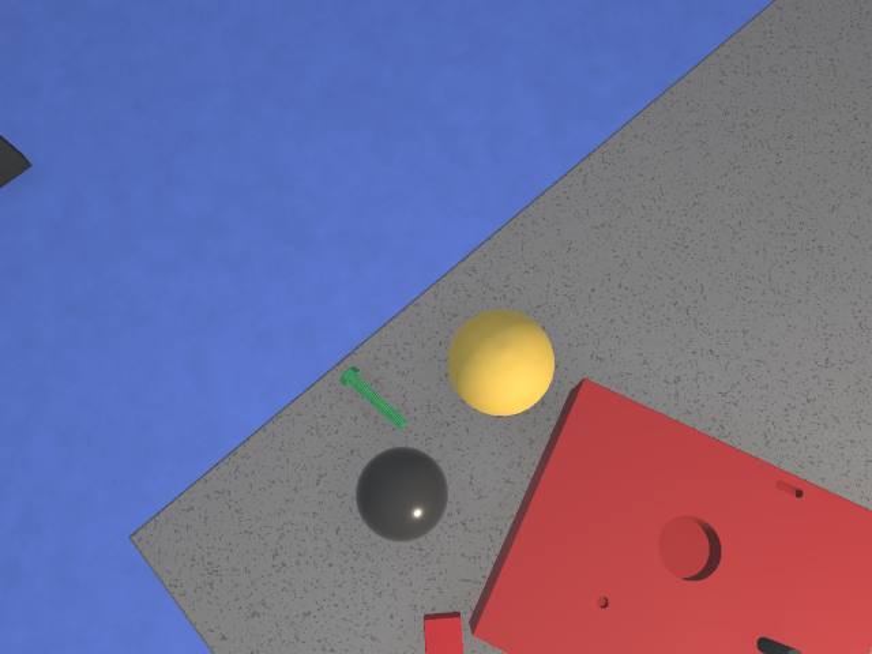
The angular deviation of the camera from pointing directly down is 15 deg.
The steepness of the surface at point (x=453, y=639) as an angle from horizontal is 0 deg.
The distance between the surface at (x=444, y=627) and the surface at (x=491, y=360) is 6.3 in.
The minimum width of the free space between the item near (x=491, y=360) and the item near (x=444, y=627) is 4.7 in.
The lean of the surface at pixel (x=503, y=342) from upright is 81 deg.
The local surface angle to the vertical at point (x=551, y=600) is 90 deg.
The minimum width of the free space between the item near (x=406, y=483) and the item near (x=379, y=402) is 0.7 in.
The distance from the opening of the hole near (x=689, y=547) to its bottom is 0.7 in.
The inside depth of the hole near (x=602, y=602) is 0.3 in.
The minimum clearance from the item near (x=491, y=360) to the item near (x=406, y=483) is 1.6 in.
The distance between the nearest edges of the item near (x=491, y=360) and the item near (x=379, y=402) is 1.6 in.
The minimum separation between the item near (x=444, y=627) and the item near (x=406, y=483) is 1.8 in.
